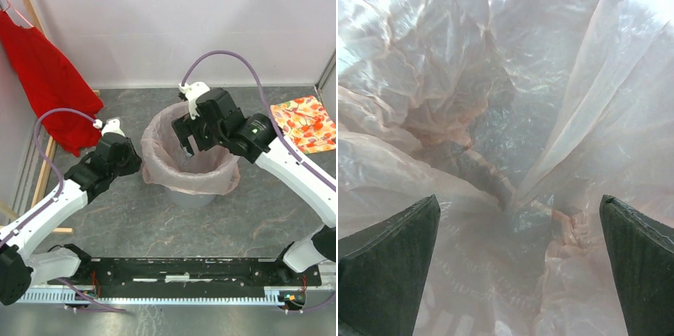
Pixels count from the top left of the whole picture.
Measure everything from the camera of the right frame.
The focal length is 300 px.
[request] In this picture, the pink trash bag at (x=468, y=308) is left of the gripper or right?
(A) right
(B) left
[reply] (B) left
